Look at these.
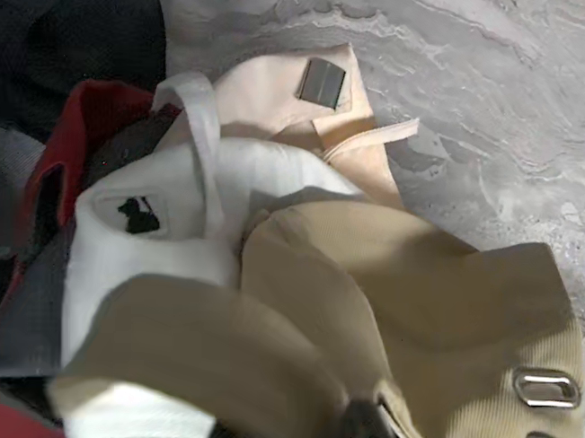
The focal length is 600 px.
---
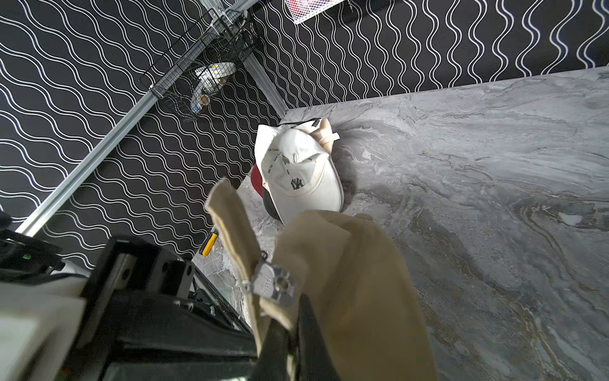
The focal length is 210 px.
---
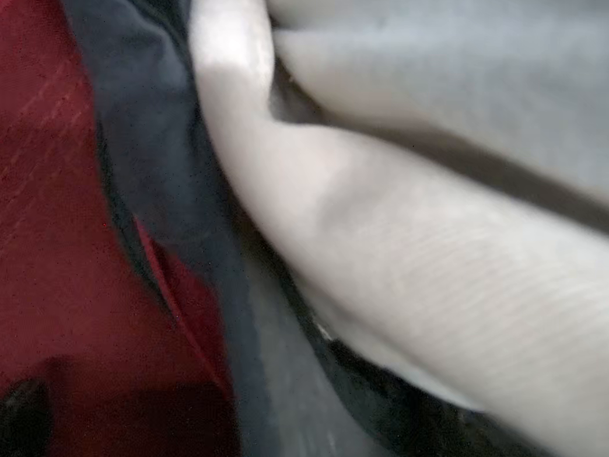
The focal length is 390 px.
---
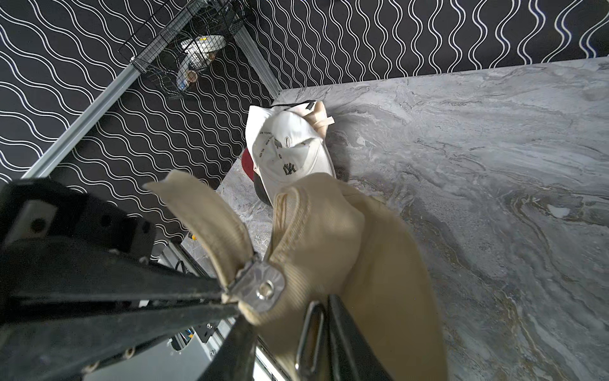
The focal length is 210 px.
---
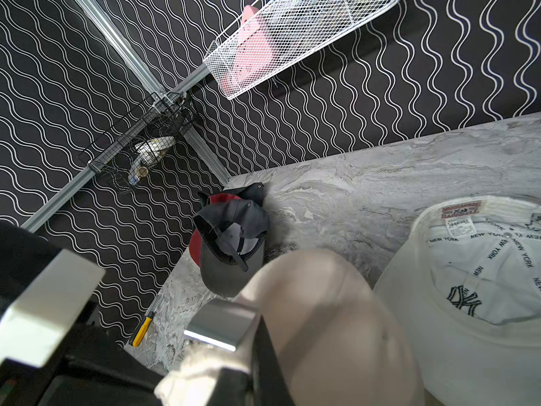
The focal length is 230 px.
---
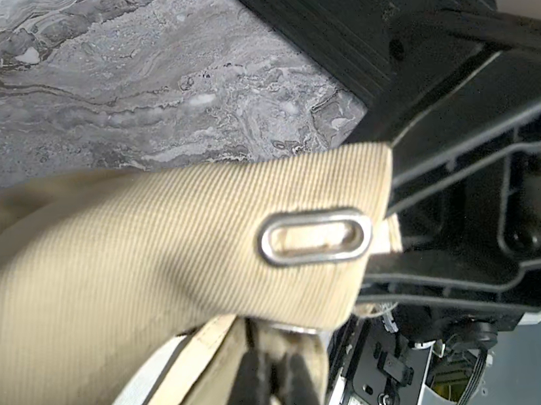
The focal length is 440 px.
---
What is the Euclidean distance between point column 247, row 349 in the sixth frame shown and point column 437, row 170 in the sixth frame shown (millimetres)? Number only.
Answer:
58
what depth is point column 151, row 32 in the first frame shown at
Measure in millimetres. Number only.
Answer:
389
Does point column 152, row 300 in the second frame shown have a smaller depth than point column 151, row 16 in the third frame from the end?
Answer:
yes
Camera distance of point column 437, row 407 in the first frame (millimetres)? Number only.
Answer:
222
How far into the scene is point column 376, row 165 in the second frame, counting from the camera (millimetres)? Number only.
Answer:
543
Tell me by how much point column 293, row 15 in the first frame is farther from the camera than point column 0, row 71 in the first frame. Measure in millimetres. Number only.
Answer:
101
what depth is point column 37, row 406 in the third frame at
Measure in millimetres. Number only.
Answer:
89
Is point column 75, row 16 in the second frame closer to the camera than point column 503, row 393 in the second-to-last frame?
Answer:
no
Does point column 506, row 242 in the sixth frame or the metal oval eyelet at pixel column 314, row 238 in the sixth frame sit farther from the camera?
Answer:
point column 506, row 242 in the sixth frame
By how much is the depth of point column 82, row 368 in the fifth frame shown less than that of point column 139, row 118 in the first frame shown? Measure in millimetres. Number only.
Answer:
175
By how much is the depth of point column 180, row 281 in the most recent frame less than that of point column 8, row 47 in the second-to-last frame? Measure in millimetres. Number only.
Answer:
429
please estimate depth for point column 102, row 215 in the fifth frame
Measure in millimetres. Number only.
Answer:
683
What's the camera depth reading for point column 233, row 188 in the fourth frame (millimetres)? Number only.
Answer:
749
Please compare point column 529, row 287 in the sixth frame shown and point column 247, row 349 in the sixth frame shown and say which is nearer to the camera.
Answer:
point column 247, row 349 in the sixth frame shown
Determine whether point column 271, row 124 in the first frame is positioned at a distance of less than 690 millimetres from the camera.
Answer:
yes
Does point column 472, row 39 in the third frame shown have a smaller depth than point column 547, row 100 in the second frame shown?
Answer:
yes
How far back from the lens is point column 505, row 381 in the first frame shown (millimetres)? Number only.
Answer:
222
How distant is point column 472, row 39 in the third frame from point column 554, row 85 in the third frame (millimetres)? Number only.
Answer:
11
